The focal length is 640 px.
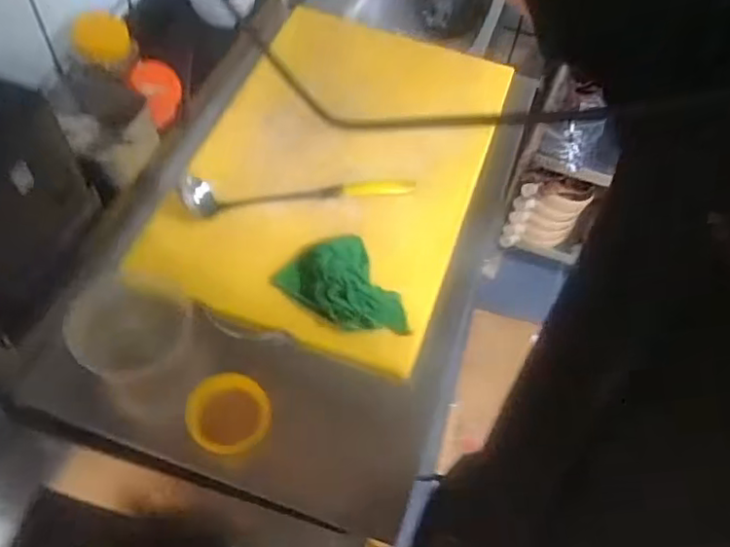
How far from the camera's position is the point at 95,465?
2.314ft

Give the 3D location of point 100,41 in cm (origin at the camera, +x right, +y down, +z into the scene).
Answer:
(-29.5, -25.9, 71.8)

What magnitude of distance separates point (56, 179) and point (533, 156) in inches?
42.54

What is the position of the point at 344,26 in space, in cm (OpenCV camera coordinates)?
(-3.5, -41.0, 106.8)

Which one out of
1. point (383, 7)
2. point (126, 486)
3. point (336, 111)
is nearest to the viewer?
point (126, 486)

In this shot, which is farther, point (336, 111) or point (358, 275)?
point (336, 111)

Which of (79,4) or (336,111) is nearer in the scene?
(79,4)

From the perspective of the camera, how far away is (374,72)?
41.17 inches

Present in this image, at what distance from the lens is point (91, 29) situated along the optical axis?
0.710 m

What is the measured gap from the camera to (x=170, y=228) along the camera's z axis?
859mm

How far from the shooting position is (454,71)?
1.068 metres

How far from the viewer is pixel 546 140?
56.42 inches

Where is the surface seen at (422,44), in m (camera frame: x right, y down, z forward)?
(0.096, -0.381, 1.068)

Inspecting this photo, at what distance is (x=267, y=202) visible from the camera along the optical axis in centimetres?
91.5

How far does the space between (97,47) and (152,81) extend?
0.222ft

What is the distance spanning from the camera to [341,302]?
79.2 cm

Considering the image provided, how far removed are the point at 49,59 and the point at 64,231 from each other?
210 mm

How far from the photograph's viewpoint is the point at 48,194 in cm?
62.4

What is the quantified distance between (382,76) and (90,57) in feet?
1.552

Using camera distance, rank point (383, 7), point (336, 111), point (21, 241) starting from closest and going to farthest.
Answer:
point (21, 241), point (336, 111), point (383, 7)

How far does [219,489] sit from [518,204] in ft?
3.317

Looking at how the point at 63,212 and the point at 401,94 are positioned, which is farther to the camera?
the point at 401,94

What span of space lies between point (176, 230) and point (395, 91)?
1.434ft
